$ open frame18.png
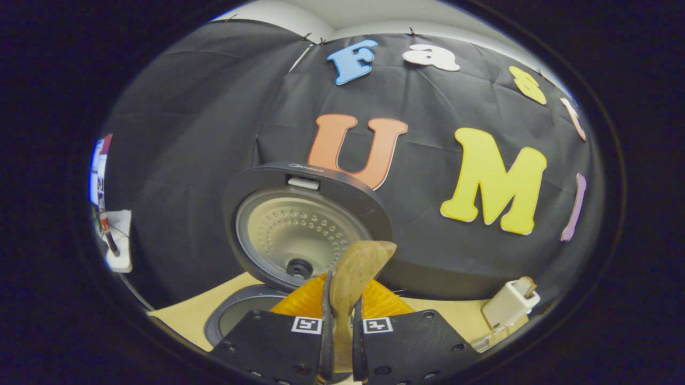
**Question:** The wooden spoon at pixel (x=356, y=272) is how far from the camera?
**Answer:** 3.8 inches.

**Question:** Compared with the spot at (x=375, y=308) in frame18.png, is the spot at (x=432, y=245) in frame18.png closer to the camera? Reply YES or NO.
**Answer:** NO.

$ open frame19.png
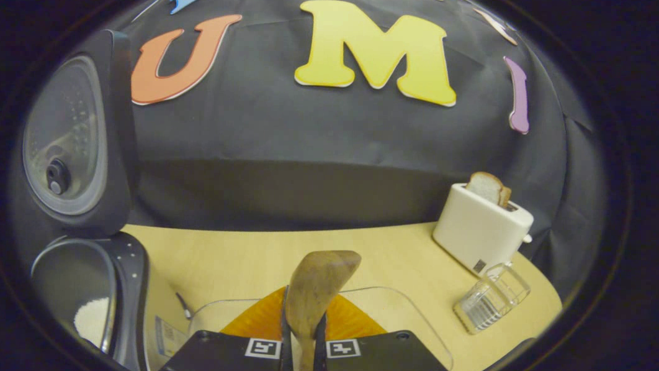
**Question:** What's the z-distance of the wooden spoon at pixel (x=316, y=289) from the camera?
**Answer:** 3.5 inches.

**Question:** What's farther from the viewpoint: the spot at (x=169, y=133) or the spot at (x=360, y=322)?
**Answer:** The spot at (x=169, y=133).

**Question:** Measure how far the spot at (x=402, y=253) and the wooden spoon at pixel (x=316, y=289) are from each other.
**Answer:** 14.8 inches.

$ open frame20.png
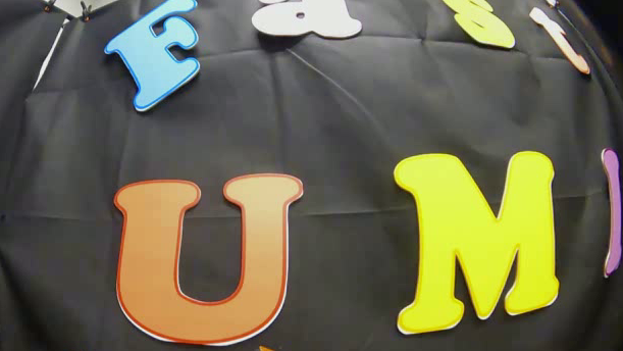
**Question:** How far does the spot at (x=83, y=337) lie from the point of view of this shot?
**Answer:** 13.2 inches.

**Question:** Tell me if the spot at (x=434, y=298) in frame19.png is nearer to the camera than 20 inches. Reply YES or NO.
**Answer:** YES.

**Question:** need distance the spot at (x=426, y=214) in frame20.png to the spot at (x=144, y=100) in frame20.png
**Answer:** 21.2 inches.

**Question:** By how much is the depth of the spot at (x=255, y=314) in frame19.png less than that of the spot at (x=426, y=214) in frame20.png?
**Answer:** 14.5 inches.

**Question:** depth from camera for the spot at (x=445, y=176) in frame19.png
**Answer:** 17.5 inches.

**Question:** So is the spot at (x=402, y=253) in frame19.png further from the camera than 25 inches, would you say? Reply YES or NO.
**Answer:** NO.

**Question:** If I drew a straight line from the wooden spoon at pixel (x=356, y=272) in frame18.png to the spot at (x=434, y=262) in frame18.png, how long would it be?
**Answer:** 18.1 inches.

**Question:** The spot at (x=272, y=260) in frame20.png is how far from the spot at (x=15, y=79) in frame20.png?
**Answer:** 28.7 inches.

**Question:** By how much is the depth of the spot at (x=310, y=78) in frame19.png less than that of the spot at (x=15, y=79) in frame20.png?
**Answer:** 4.9 inches.

